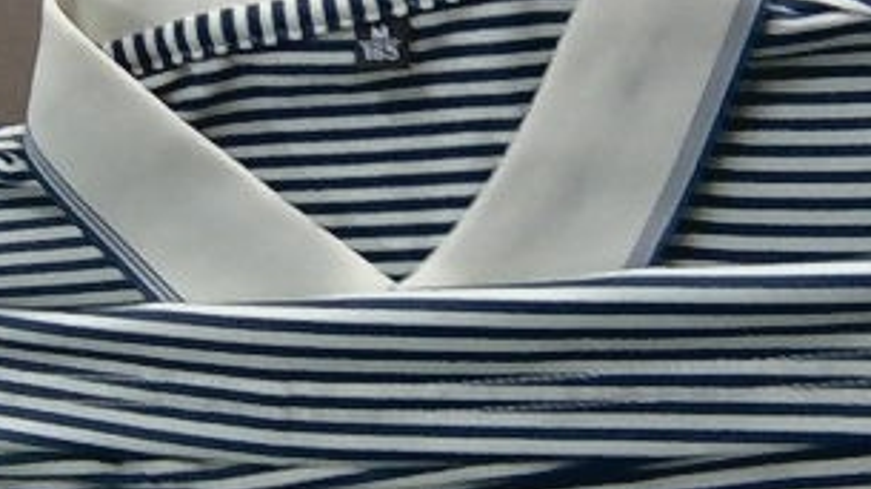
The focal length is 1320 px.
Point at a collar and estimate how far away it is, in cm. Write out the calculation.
Pixel: (589, 181)
Edges: (60, 194), (752, 19)
Size in the image = √((752 - 60)² + (194 - 19)²) = 714 px
True size ≈ 17.8 cm
Depth = focal length · true size / size in the image = 1320 · 17.8 / 714 = 32.9 cm
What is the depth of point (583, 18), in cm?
31.2
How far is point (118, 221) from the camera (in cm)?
34.5
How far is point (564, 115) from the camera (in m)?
0.32
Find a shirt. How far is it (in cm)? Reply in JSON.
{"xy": [515, 347], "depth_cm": 31.3}
